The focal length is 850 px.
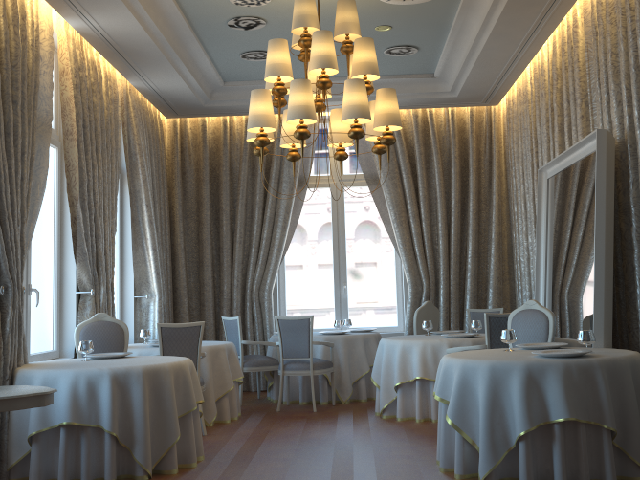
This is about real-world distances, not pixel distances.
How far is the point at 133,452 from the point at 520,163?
6.99 metres

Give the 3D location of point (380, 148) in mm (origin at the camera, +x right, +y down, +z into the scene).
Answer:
(560, -850, 7852)

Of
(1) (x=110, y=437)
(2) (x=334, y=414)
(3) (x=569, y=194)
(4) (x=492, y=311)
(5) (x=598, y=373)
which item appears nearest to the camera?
(5) (x=598, y=373)

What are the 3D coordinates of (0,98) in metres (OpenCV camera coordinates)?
(-2.53, -1.13, 6.67)

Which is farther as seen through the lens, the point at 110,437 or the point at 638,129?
the point at 638,129

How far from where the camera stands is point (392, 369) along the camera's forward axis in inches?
364

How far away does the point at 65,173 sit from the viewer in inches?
342

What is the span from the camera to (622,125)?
7302 mm

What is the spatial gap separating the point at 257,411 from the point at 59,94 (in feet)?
14.0

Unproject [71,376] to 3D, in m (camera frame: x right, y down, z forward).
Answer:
(-1.85, 1.01, 6.37)

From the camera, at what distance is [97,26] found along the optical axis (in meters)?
8.34

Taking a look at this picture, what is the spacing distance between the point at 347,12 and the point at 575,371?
12.4ft

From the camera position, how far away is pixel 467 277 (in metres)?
12.3

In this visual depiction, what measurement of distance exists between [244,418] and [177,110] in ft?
15.7

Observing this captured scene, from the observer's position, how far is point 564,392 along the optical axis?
226 inches

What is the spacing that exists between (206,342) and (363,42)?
161 inches

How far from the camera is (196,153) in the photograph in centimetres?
1281

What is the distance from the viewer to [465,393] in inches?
242

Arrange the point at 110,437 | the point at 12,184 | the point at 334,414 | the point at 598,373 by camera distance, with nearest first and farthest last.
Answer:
the point at 598,373 → the point at 110,437 → the point at 12,184 → the point at 334,414

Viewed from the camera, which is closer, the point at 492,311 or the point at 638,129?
the point at 638,129

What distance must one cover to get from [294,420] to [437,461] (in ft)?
9.53

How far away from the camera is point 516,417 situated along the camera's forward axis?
19.1 feet

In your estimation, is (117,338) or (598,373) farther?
(117,338)
